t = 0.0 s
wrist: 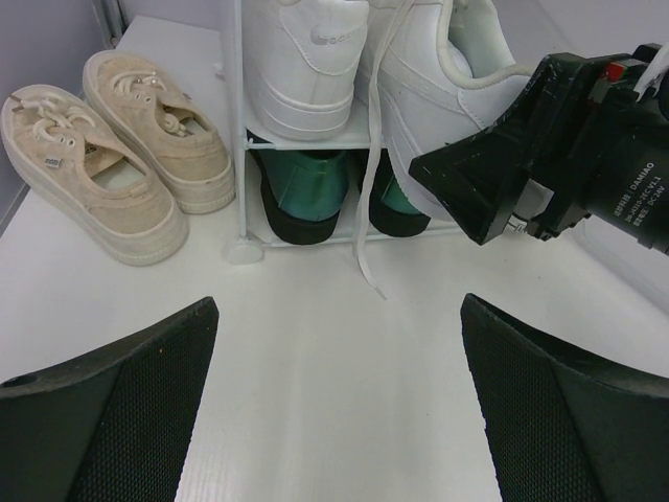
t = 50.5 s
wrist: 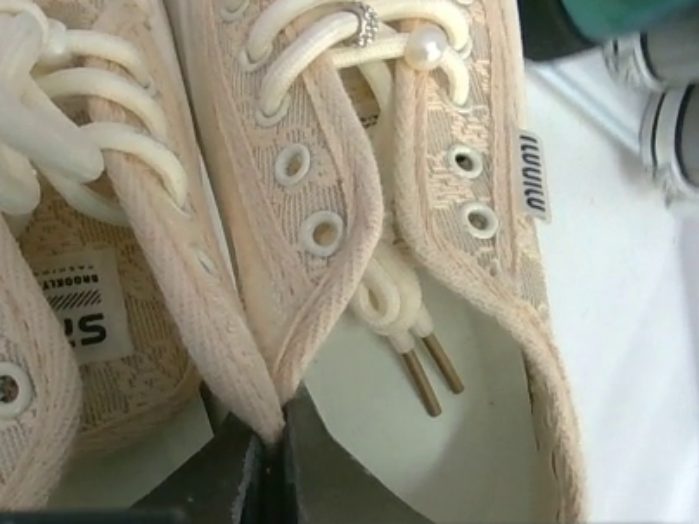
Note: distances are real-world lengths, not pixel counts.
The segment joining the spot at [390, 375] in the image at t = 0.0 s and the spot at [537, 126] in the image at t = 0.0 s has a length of 271 mm.
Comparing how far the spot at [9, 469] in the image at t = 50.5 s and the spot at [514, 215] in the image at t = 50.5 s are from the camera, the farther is the spot at [514, 215] in the image at t = 50.5 s.
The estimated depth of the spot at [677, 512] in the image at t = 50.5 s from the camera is 577 mm.
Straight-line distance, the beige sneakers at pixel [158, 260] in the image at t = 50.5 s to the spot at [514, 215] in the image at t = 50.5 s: 75 mm.
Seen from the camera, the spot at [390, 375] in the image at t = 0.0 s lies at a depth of 388 mm.
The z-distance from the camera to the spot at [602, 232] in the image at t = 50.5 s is 469 mm.
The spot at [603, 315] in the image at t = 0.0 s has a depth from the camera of 469 mm.
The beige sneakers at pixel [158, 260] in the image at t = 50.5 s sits 122 mm from the camera.
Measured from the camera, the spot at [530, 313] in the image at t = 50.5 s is 139 mm away.
